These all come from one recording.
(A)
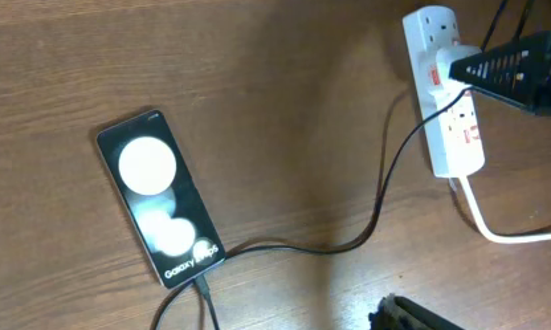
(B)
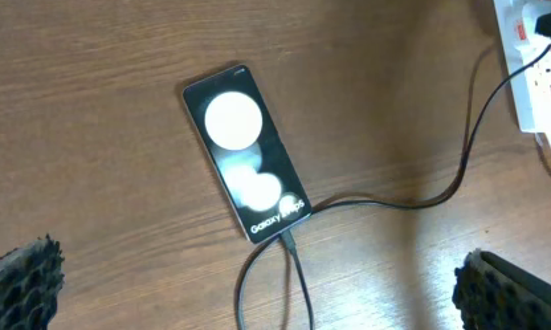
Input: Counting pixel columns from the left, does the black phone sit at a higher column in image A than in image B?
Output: no
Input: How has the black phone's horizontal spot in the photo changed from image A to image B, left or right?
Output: right
